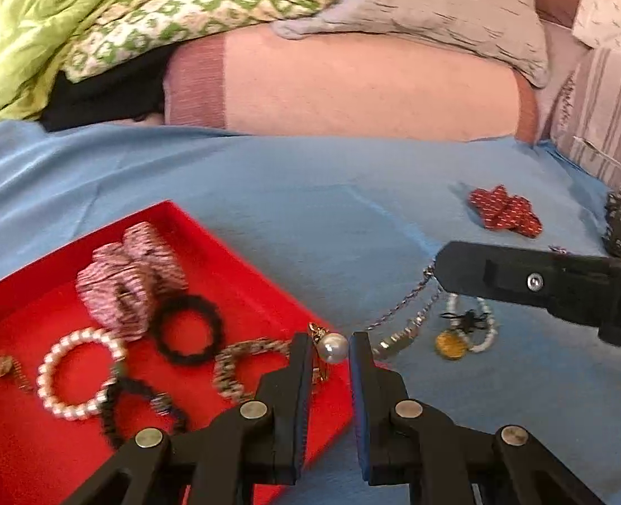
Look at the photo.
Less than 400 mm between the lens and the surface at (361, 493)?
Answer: yes
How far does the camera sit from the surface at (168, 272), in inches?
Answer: 9.5 in
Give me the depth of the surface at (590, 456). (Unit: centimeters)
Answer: 15.6 cm
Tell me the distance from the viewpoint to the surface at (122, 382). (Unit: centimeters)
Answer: 17.5 cm
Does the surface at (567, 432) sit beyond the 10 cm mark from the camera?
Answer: yes
